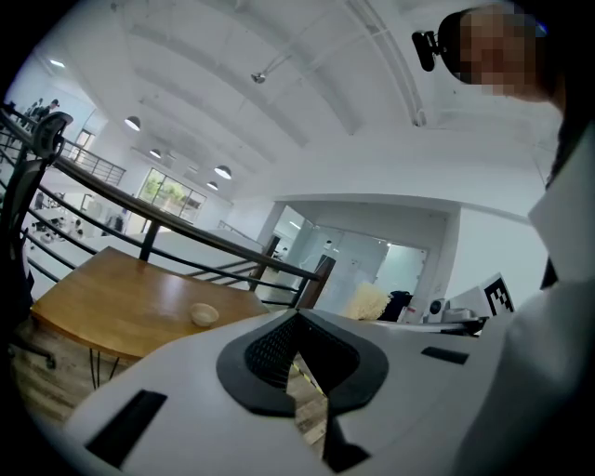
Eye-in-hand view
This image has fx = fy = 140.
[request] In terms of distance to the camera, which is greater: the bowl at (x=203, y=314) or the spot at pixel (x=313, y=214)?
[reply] The spot at pixel (x=313, y=214).
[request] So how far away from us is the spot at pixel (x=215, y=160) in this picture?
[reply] 517 centimeters.
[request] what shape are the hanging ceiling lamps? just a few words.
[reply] rounded domes
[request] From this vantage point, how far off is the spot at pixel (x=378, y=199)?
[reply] 156 centimeters.
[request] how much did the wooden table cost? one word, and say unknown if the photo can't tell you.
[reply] unknown
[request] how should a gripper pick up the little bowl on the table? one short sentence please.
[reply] grip it gently by the rim and keep it level as you lift.
